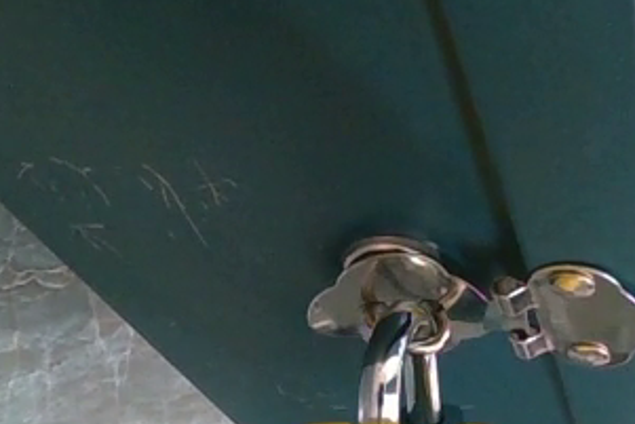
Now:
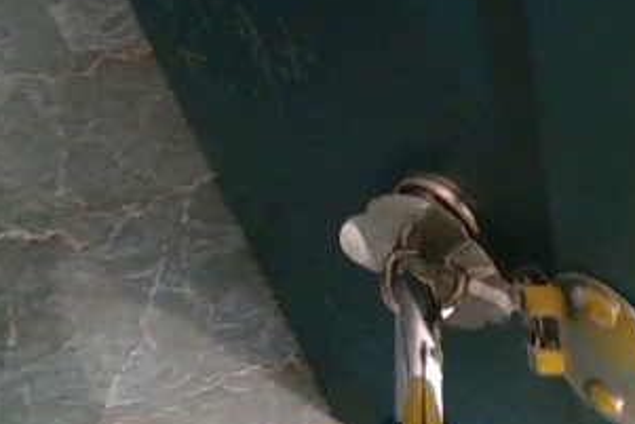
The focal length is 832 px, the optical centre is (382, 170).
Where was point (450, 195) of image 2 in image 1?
moved
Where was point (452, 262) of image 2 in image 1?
moved
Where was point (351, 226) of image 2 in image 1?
moved
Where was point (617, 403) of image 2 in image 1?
moved
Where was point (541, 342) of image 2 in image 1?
moved
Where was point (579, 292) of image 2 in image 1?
moved
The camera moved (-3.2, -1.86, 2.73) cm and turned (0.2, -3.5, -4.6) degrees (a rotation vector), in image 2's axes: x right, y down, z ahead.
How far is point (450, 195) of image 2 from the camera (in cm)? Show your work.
Same point in image 1: it moved, so can't triangulate
Estimated depth ≈ 8.4 cm
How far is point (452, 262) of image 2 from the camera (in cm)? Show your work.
Same point in image 1: it moved, so can't triangulate
Estimated depth ≈ 8.8 cm
